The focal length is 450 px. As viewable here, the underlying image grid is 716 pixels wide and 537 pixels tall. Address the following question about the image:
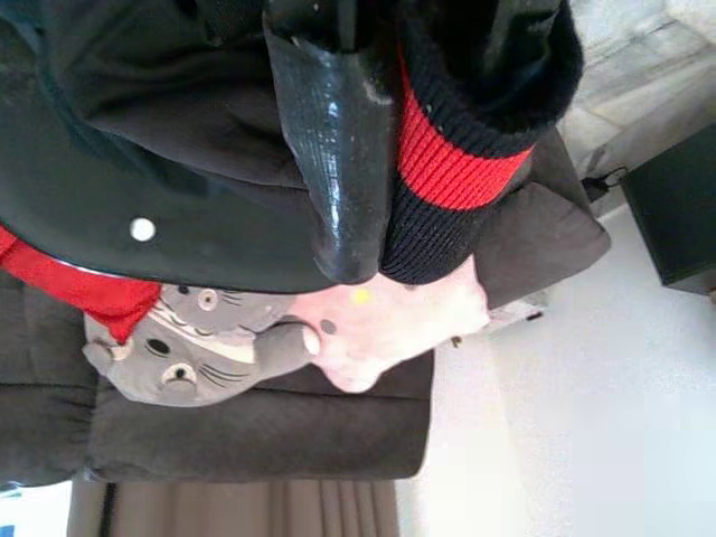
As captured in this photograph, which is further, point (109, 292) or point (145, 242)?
point (109, 292)

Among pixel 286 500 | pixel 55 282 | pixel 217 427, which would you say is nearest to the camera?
pixel 55 282

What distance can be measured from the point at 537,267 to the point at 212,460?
0.795 m

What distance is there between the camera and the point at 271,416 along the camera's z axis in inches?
39.17

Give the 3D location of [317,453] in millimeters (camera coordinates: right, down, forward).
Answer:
(-95, 429, 1056)

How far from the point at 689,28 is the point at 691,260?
53.5 centimetres

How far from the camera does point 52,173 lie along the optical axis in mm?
343

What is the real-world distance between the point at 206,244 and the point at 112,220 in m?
0.076

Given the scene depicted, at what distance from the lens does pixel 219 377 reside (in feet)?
2.713

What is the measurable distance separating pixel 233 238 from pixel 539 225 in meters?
0.653

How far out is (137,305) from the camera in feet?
2.480

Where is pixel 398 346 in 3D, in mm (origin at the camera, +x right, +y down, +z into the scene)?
(82, 145, 887)

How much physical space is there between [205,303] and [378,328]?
1.050 feet

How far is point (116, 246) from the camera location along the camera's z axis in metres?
0.368

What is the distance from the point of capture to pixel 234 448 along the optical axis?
96.7 cm

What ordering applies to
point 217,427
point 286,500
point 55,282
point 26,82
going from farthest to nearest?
point 286,500 → point 217,427 → point 55,282 → point 26,82

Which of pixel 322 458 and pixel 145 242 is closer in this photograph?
pixel 145 242

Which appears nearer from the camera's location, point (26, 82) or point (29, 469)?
point (26, 82)

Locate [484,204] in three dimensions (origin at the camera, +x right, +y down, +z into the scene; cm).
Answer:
(1.9, -1.0, 6.5)

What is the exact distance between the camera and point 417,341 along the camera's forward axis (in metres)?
0.888

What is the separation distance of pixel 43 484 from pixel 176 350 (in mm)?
424

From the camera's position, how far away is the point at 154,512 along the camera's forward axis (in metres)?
1.054

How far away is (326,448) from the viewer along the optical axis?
1.065 m
